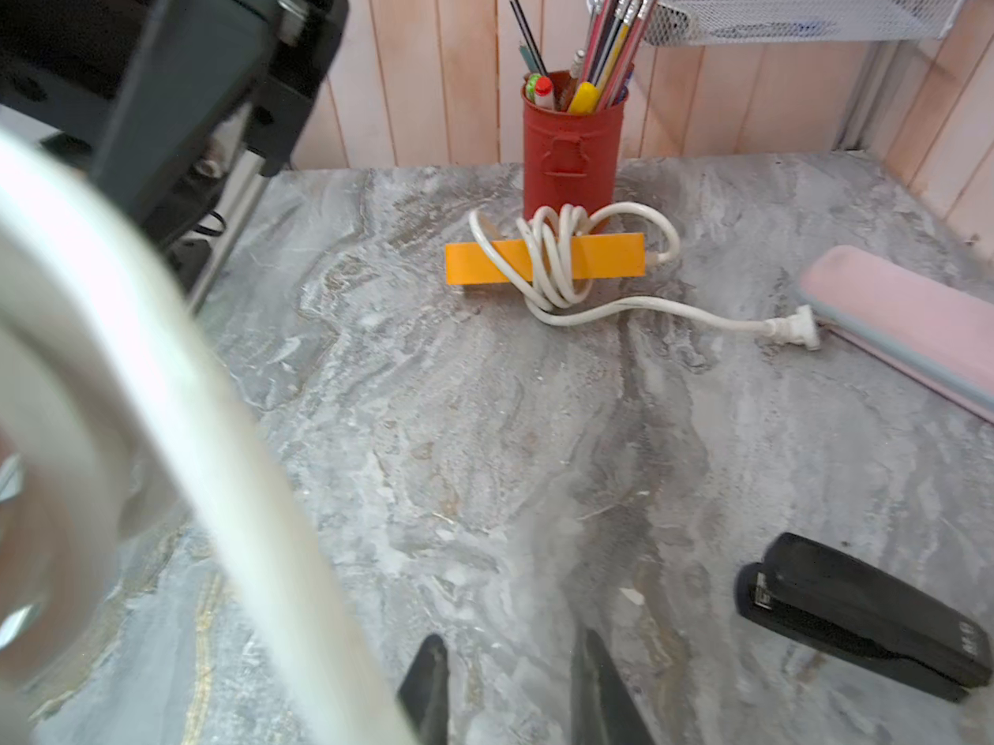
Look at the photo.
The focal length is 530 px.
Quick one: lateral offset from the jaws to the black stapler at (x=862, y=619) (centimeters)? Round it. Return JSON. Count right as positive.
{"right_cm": 16}
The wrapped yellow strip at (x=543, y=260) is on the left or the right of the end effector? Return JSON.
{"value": "right"}
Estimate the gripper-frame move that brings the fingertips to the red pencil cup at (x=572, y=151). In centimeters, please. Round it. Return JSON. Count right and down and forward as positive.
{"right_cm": 5, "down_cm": -4, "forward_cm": 43}
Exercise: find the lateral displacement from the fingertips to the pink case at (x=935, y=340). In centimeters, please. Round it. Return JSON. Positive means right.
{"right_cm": 29}
